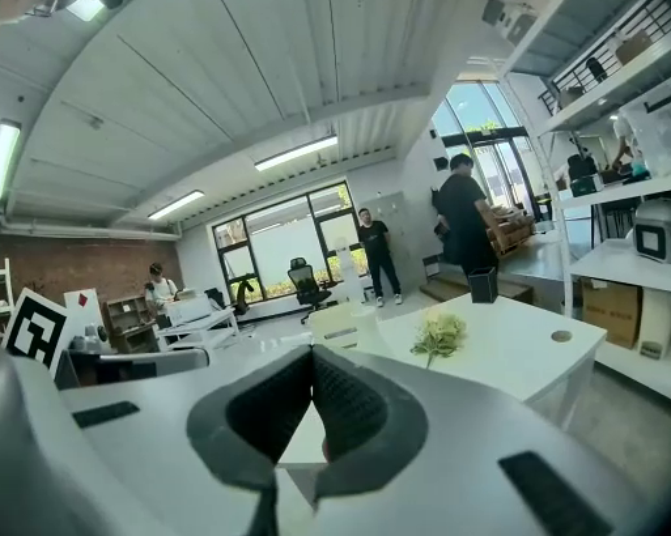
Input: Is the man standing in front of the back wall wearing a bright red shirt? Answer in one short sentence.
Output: No, his shirt is black.
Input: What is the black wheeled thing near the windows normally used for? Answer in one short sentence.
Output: It is an office chair, used for sitting at a desk.
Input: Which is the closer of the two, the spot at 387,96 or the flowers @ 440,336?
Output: The flowers @ 440,336
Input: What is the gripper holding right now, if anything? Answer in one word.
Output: Nothing
